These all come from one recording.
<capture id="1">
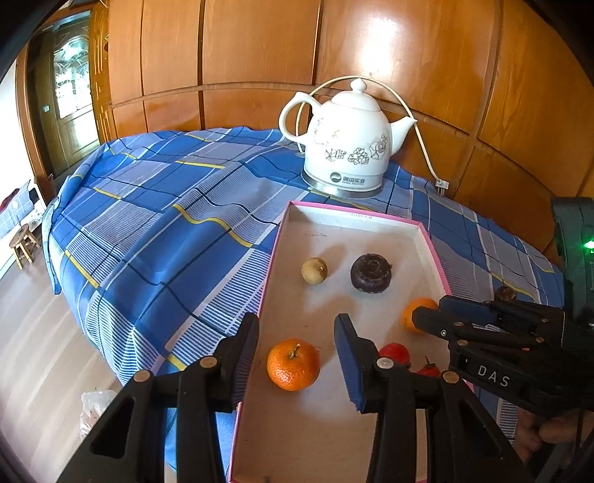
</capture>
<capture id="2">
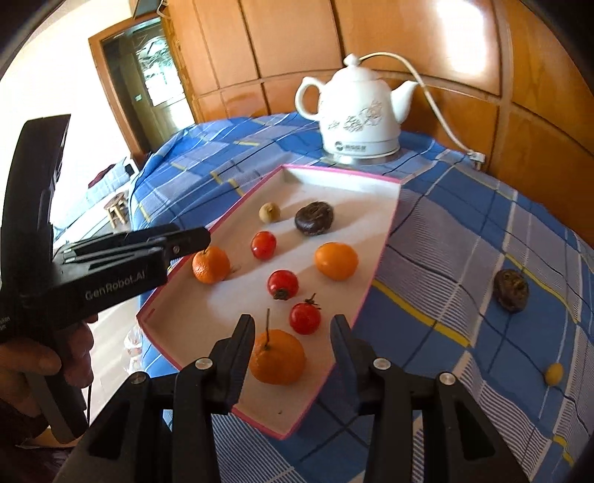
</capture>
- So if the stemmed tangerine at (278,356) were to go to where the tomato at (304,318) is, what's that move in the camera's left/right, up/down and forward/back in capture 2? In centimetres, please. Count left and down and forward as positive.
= (-1.9, -1.9, 2.8)
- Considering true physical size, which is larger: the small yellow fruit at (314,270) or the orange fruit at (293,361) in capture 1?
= orange fruit
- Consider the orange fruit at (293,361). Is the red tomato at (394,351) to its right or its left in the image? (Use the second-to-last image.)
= right
